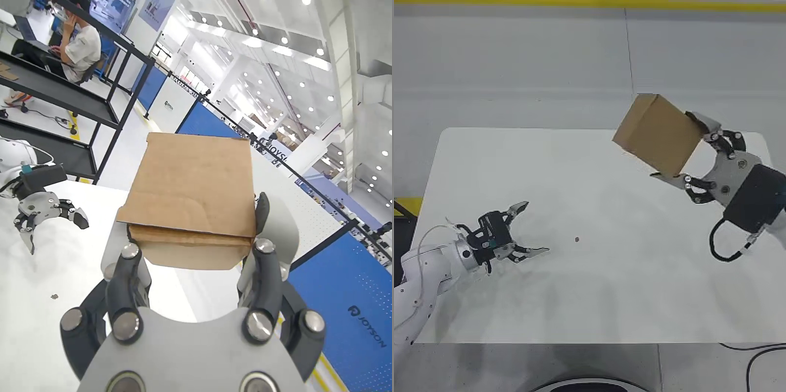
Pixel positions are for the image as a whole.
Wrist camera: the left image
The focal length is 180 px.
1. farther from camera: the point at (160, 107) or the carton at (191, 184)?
the point at (160, 107)
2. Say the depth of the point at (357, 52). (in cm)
291.4 centimeters
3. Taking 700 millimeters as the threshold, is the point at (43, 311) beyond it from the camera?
no
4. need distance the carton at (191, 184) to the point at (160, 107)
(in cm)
386.0 centimeters
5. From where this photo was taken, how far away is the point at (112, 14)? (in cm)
256.7 centimeters
